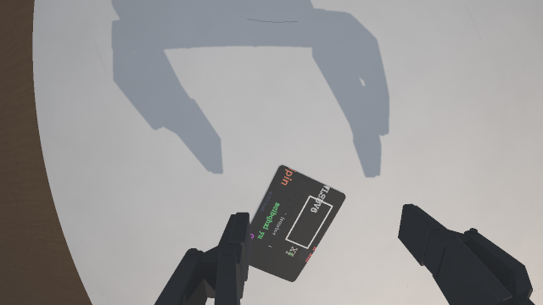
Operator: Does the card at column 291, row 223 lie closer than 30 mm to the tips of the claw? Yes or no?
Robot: No.
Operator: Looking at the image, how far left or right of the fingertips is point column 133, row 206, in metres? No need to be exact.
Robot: Left by 0.15 m.
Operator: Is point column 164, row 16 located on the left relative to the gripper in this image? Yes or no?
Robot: Yes.
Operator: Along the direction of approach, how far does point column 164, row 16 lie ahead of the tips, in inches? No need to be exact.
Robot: 2 in.
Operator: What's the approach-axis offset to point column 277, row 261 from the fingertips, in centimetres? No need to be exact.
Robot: 4 cm.
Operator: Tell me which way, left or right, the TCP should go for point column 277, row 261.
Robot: Left.
